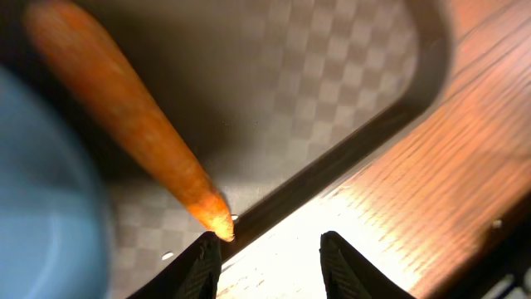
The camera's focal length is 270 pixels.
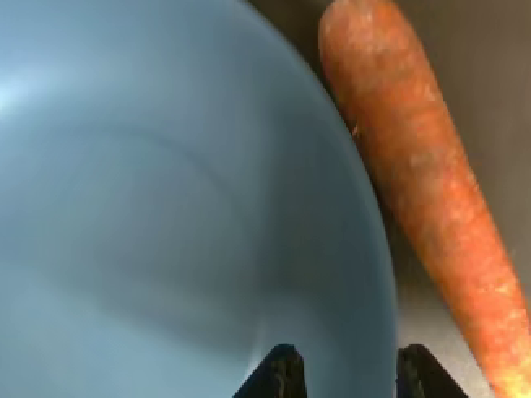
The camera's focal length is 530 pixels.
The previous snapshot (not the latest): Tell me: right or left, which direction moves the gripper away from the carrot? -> right
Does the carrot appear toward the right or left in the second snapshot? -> right
